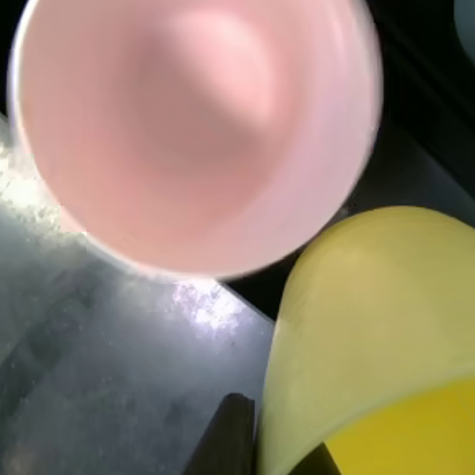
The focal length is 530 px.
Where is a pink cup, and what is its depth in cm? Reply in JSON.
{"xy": [208, 193], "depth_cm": 13.7}
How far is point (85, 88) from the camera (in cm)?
12.1
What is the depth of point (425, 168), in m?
0.210
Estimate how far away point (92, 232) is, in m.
0.119
